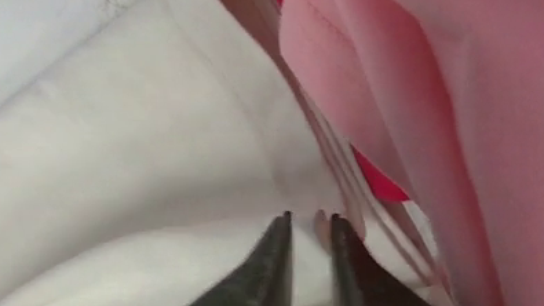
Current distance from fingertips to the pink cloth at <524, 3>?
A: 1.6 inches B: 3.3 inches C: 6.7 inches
B: 3.3 inches
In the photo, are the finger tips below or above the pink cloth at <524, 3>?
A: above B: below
B: below
